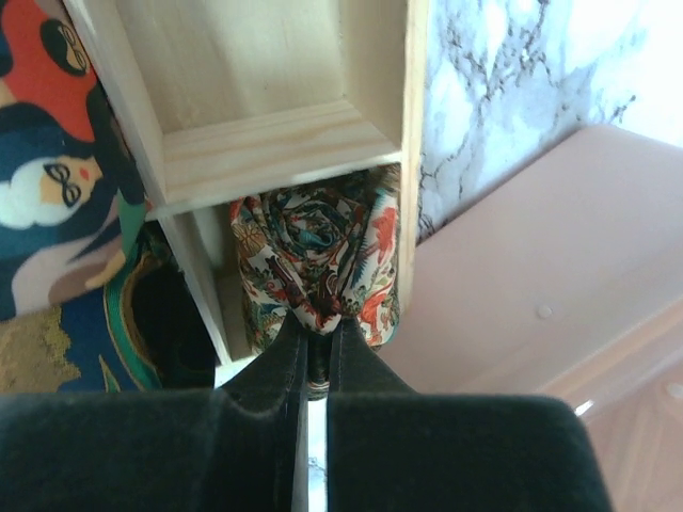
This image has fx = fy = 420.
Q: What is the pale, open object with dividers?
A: It is a light wooden box with compartments.
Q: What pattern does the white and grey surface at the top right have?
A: It has a marble pattern with dark, branching veins.
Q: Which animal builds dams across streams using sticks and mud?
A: A beaver
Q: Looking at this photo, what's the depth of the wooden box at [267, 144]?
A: Approximately 139 millimeters.
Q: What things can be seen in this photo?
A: There is a dark gripper, a bunched patterned cloth, a light wooden box with compartments, colourful printed fabric items, a pink plastic-looking object and a marbled surface.
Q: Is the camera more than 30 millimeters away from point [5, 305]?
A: Yes.
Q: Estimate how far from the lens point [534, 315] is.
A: Approximately 162 millimeters.
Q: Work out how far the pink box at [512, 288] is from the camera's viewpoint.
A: Approximately 176 millimeters.
